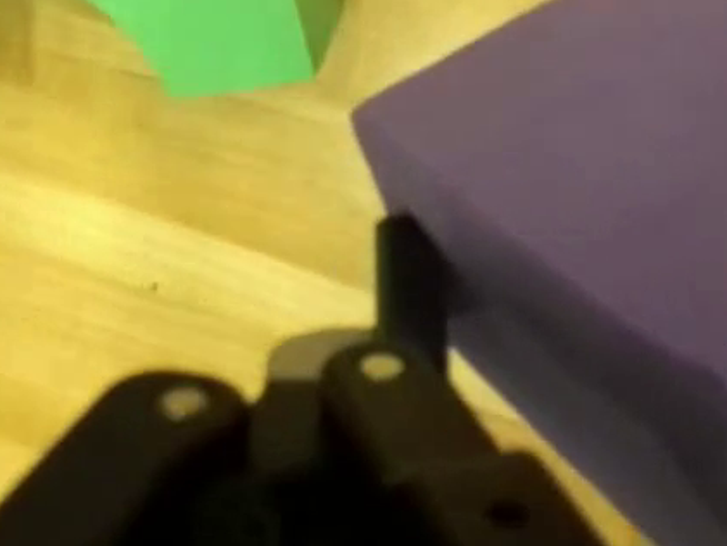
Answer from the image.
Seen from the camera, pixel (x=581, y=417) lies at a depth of 15.4 cm.
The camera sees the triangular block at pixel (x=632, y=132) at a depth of 15.3 cm.
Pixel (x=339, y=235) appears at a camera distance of 34.9 cm.
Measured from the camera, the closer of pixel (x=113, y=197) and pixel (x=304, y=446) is pixel (x=304, y=446).
